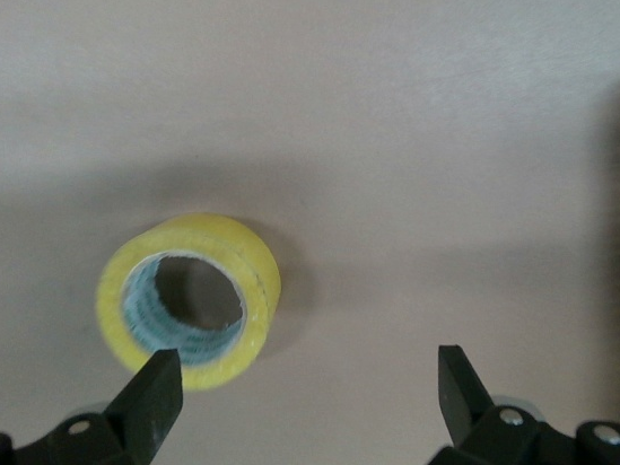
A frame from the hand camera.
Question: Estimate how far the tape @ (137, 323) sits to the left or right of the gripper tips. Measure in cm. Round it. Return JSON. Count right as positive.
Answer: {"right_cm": -12}

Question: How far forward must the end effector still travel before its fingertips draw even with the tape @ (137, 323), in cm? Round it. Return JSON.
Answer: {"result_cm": 12}

